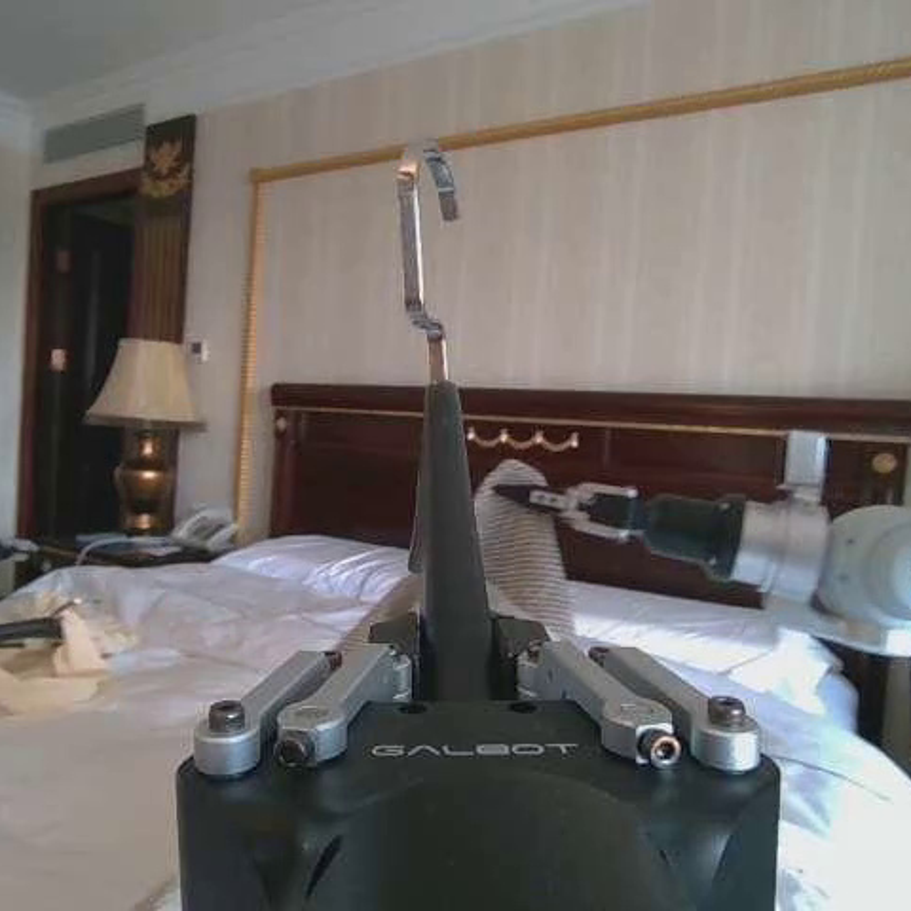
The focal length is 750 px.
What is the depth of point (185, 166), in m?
3.02
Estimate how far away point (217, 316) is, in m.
2.95
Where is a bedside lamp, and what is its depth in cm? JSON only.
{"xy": [145, 397], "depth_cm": 269.6}
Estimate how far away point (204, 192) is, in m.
3.00
